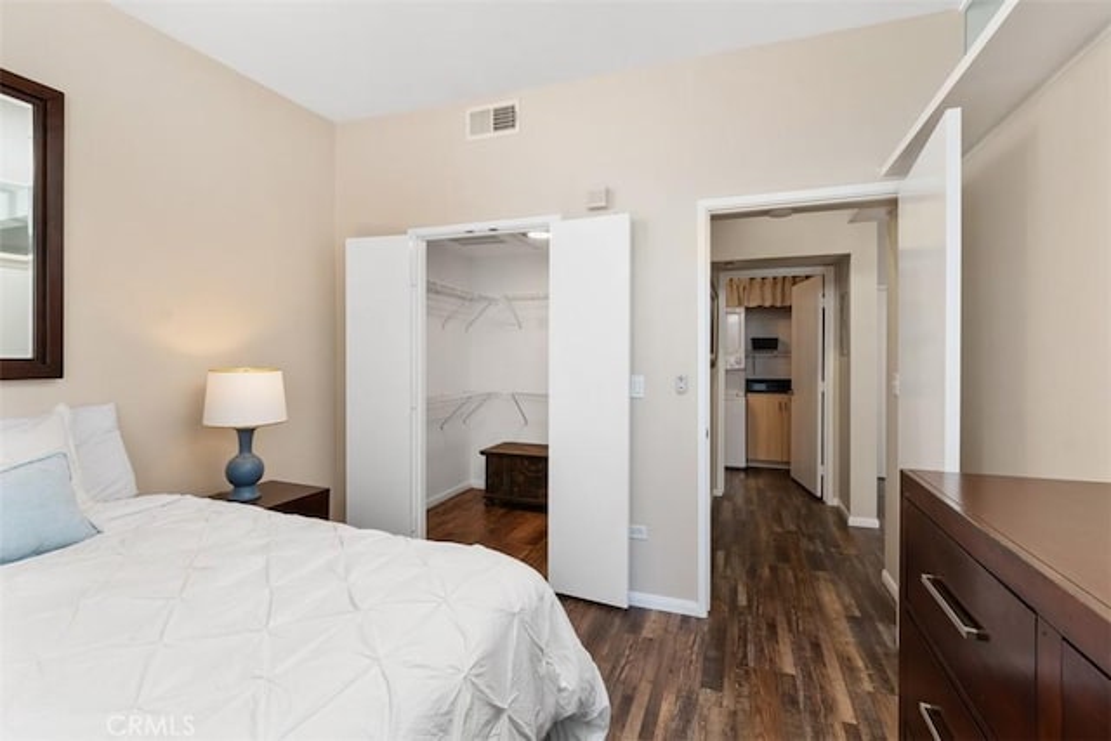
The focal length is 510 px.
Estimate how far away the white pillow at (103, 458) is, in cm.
203.1
